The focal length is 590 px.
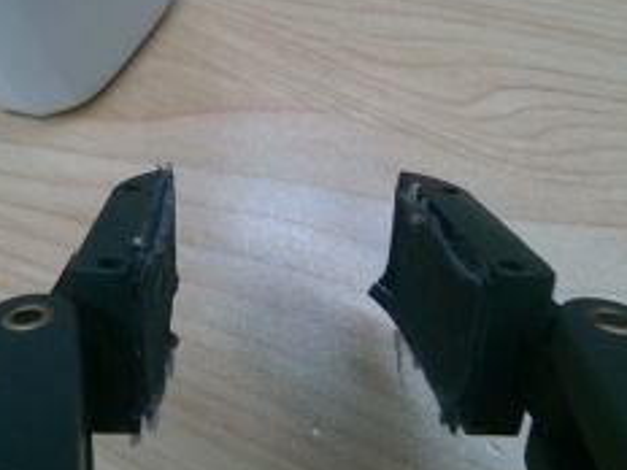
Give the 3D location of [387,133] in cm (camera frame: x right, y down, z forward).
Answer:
(1.8, -2.5, 14.9)

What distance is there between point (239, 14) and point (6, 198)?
83mm

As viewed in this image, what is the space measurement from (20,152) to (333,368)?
0.316 feet

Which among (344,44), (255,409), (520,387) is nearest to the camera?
(520,387)

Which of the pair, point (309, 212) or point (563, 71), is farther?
point (563, 71)

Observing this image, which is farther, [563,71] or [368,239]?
[563,71]

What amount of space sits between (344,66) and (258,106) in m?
0.027

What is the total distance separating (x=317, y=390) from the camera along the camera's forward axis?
12.1 cm

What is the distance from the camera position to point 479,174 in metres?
0.145

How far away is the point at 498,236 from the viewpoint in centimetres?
8.2

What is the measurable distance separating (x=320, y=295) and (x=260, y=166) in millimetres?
36

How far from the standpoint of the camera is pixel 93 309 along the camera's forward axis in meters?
0.072

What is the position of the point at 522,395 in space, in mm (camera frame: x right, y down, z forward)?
(26, 21, 81)

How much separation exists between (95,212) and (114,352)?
71mm

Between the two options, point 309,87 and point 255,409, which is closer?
point 255,409

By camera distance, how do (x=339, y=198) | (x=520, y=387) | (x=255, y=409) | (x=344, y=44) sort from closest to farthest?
(x=520, y=387) → (x=255, y=409) → (x=339, y=198) → (x=344, y=44)

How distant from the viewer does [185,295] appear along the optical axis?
129mm

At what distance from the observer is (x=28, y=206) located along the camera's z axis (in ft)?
0.452

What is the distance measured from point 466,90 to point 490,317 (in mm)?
94

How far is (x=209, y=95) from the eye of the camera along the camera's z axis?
0.505 feet

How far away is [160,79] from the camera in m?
0.156

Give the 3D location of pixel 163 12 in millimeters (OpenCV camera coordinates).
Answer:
(-43, -64, 161)

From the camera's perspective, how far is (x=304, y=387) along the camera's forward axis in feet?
0.399
